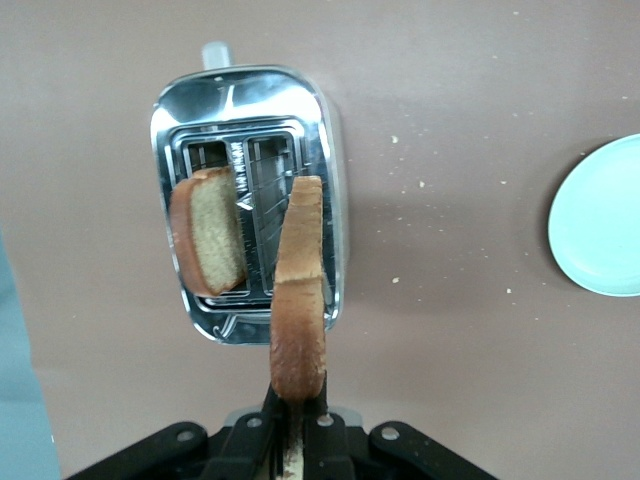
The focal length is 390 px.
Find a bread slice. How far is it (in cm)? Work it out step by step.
Position in the image: (203, 214)
Edge pixels: (197, 171), (216, 296)
Apparent size = sqrt((216 - 197)^2 + (296 - 171)^2) = 126 px
True size ≈ 10.4 cm
Distance from the camera = focal length * true size / apparent size = 390 * 10.4 / 126 = 32.2 cm
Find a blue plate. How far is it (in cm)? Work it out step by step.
Position in the image: (594, 217)
Edge pixels: (594, 152), (594, 291)
Apparent size = 291 - 152 = 139 px
True size ≈ 17.3 cm
Distance from the camera = focal length * true size / apparent size = 390 * 17.3 / 139 = 48.5 cm
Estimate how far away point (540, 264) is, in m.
0.500
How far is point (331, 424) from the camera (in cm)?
11.6
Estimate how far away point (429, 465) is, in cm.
9.5
